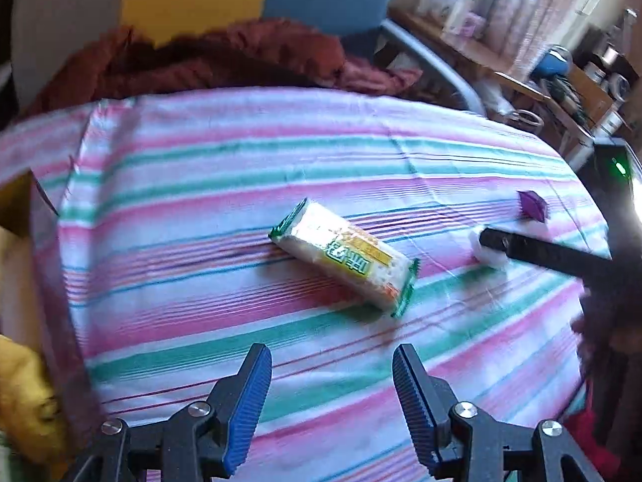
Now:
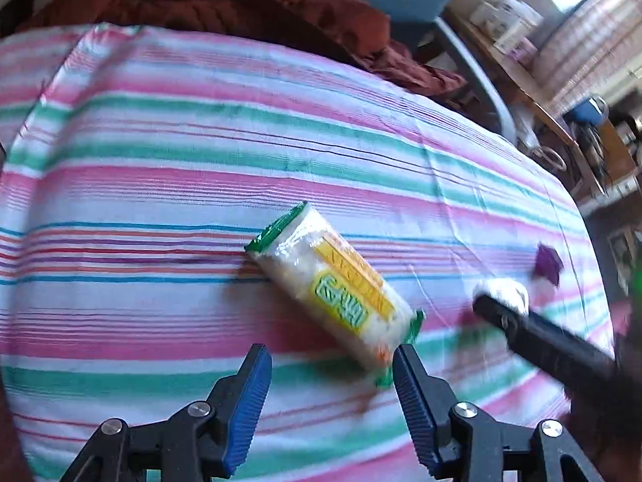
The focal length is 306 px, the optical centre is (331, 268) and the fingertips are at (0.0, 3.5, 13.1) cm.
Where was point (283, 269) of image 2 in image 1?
[299, 244]
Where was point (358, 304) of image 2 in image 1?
[361, 258]
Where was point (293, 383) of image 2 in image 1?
[325, 328]
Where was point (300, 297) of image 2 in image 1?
[316, 260]
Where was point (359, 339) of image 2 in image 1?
[367, 282]
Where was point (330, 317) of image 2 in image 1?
[341, 269]
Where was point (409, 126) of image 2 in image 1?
[376, 124]
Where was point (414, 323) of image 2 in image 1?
[412, 267]
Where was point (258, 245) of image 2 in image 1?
[277, 232]
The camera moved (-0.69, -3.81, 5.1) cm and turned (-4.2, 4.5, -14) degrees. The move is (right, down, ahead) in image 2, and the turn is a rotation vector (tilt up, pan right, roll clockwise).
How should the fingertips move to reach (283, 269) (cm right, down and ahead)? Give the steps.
In image 1: (299, 244)
Lens distortion: small
Corrected for the turn = (299, 244) rotated by (4.2, -4.5, 14) degrees = (284, 211)
Disparity in y = 211 - 269 = -58 px
Pixels from centre = 211 - 268 = -57 px
Depth = (focal length * move down - pixels from centre * move ahead) / disparity = (306 * (-3.81) - (-57) * 5.1) / (-58) = (-1165.86 - (-290.7)) / (-58) = -875.16 / (-58) = 15.1 cm
Right of the camera = (x - centre x) * depth / focal length = (283 - 331) * 15.1 / 306 = -2.4 cm
Down from the camera = (y - centre y) * depth / focal length = (269 - 268) * 15.1 / 306 = 0.0 cm
Offset = (right, down, depth) - fingertips = (-2.4, 0.0, 15.1) - (0.0, 3.5, 13.1) = (-2.4, -3.5, 2.0) cm
Would the fingertips close on that exact spot? no
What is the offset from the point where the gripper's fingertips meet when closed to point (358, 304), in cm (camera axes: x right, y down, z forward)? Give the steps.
In image 1: (361, 258)
Lens distortion: small
Corrected for the turn = (361, 258) rotated by (4.2, -4.5, 14) degrees = (341, 240)
Disparity in y = 240 - 304 = -64 px
Pixels from centre = 240 - 268 = -28 px
Depth = (focal length * move down - pixels from centre * move ahead) / disparity = (306 * (-3.81) - (-28) * 5.1) / (-64) = (-1165.86 - (-142.8)) / (-64) = -1023.06 / (-64) = 16.0 cm
Right of the camera = (x - centre x) * depth / focal length = (358 - 331) * 16.0 / 306 = 1.4 cm
Down from the camera = (y - centre y) * depth / focal length = (304 - 268) * 16.0 / 306 = 1.9 cm
Offset = (right, down, depth) - fingertips = (1.4, 1.9, 16.0) - (0.0, 3.5, 13.1) = (1.4, -1.6, 2.9) cm
Would the fingertips close on that exact spot? no
